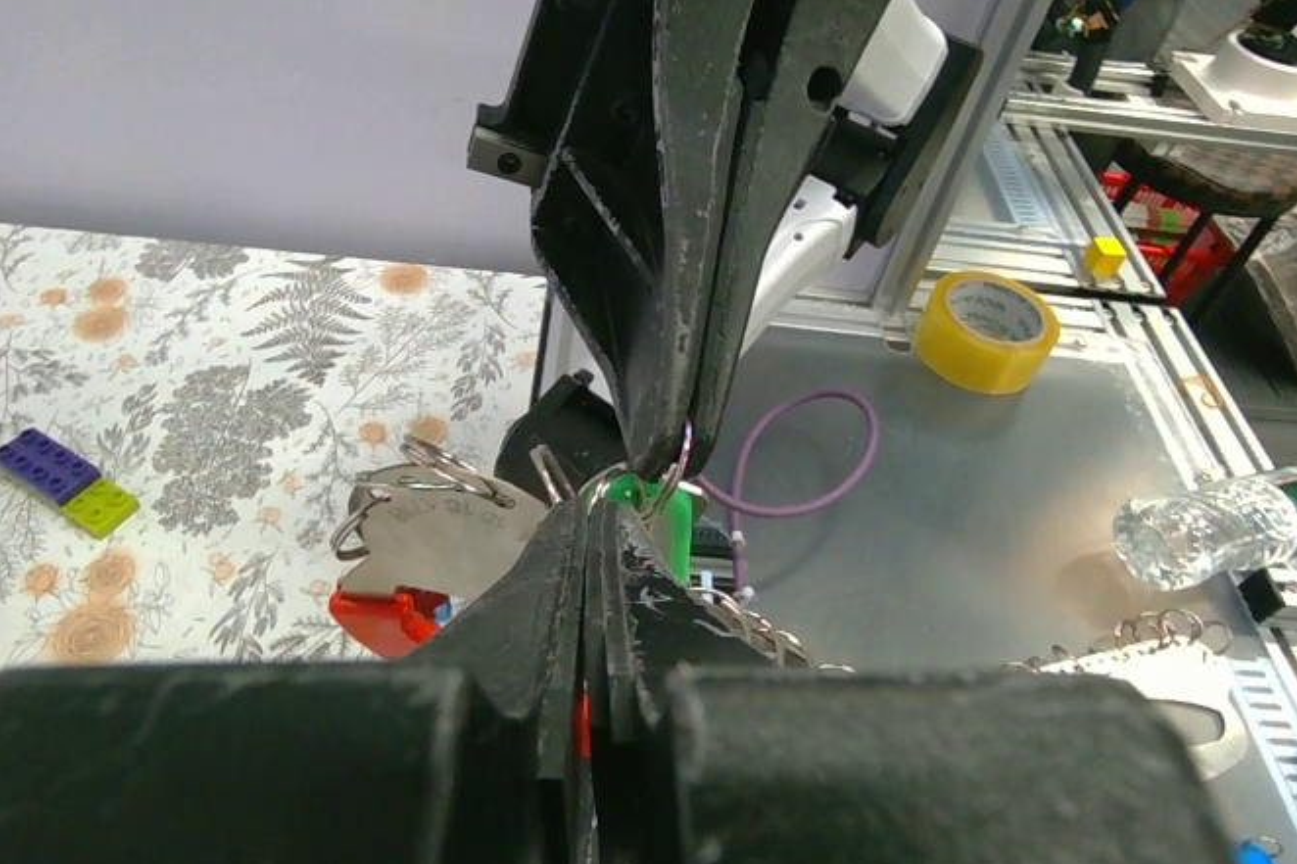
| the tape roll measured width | 103 mm |
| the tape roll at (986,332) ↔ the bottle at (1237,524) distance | 239 mm |
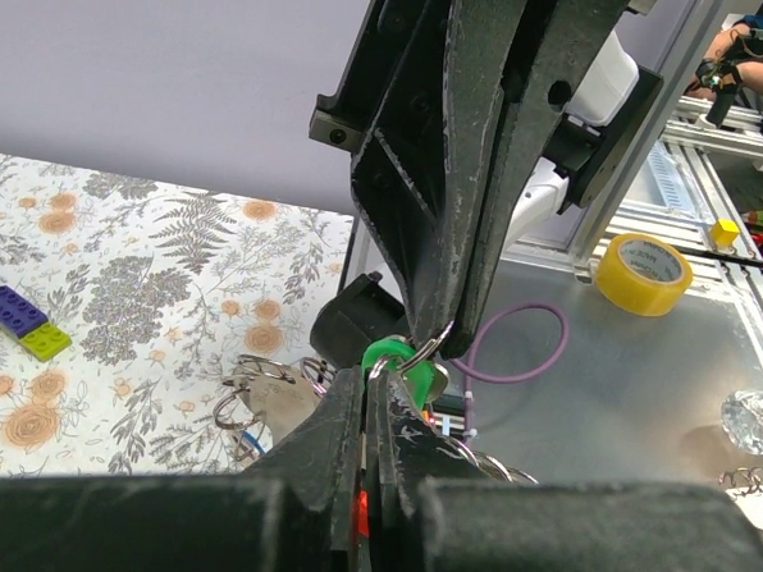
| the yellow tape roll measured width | 101 mm |
